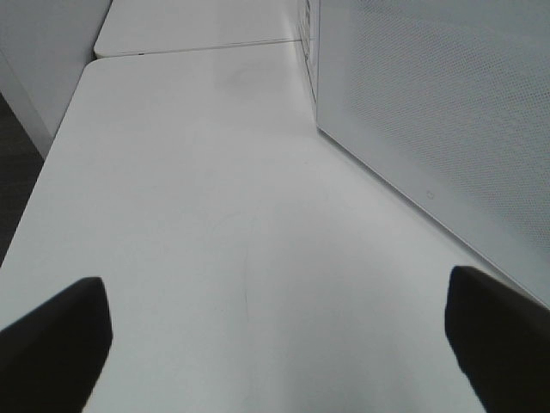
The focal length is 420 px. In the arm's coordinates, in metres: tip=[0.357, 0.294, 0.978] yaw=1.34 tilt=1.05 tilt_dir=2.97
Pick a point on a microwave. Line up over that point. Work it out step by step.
Microwave: pixel (430, 89)
Where the gripper would land: below the picture
Error right in the picture ≈ 0.123 m
Error up in the picture ≈ 0.238 m
Picture right, in the arm's axes = (cos(yaw), sin(yaw)) = (cos(1.34), sin(1.34)) = (0.229, 0.973)
Picture up, in the arm's axes = (-sin(yaw), cos(yaw)) = (-0.973, 0.229)
Move = error right × picture right + error up × picture up = 0.123 × (0.229, 0.973) + 0.238 × (-0.973, 0.229) = (-0.203, 0.174) m
Goal = tip + move = (0.357, 0.294) + (-0.203, 0.174) = (0.154, 0.468) m
Length of the move = √((-0.203)² + 0.174²) = 0.267 m
Lined up before the move (within 0.02 m)? 0.267 ≥ 0.02, so no
